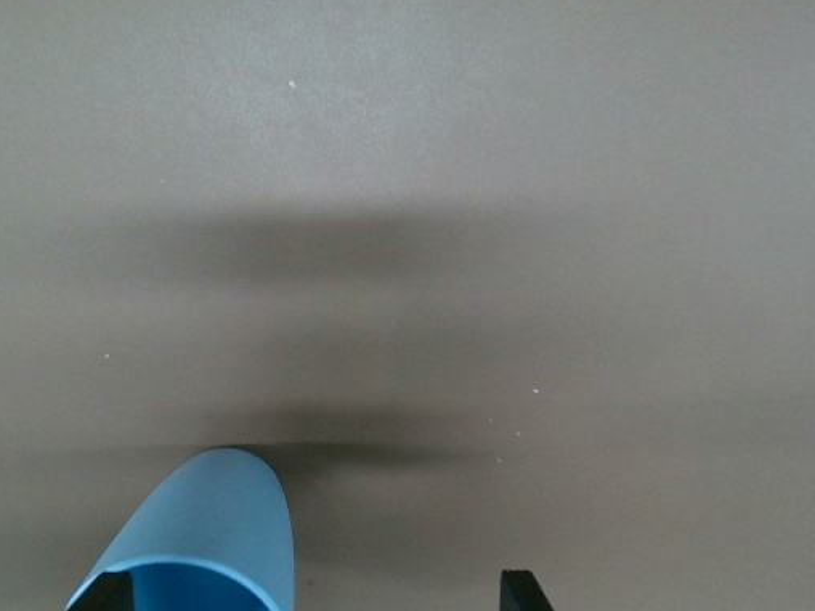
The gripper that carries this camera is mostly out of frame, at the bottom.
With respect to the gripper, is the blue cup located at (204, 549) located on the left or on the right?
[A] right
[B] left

[B] left

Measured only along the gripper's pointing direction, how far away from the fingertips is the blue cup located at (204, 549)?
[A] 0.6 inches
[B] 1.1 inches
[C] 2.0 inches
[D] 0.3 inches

[C] 2.0 inches

